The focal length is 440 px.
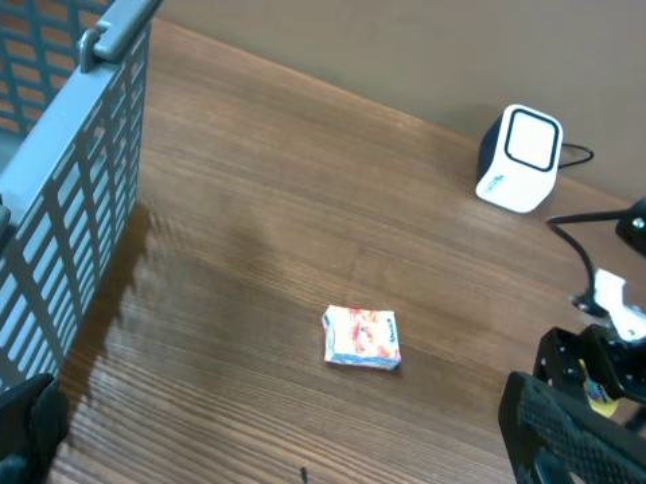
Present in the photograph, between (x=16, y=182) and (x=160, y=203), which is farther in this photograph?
(x=160, y=203)

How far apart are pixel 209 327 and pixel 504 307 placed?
13.76 inches

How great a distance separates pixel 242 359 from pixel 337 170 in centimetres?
28.8

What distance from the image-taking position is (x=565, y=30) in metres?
0.581

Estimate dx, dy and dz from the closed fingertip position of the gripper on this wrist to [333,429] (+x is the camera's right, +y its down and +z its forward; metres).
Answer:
(0.018, 0.140, 0.310)

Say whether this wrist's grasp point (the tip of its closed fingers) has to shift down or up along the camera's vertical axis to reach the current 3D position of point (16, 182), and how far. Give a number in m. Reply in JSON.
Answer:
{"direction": "up", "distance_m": 0.056}

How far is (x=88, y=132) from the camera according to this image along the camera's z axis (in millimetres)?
228

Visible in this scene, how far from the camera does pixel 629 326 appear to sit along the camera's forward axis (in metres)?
0.390

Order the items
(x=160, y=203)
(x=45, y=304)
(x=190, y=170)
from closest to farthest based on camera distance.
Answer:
(x=45, y=304), (x=160, y=203), (x=190, y=170)

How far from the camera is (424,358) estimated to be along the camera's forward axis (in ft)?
1.554

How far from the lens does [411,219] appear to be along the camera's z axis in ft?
1.893

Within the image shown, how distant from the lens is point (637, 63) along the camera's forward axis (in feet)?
1.953

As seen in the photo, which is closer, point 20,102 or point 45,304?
point 45,304

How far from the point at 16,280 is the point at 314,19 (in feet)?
1.880

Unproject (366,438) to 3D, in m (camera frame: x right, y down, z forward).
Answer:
(0.040, 0.183, 0.409)

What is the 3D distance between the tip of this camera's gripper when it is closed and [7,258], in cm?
15.3

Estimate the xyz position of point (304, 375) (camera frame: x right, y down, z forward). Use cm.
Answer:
(-1.8, 13.0, 42.3)

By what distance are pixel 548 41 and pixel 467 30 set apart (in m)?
0.102

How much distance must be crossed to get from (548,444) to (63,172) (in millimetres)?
226

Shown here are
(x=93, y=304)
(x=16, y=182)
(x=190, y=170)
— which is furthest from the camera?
(x=190, y=170)

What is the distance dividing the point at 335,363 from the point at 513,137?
39.6 centimetres

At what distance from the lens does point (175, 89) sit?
1.922 feet

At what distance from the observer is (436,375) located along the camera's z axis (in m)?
0.467

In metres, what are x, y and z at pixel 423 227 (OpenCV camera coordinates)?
(0.127, -0.018, 0.576)

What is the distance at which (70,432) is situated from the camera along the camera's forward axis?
0.337 meters

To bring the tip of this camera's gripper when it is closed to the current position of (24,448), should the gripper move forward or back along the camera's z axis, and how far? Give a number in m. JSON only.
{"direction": "back", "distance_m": 0.018}

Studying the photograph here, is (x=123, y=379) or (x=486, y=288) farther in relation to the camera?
(x=486, y=288)
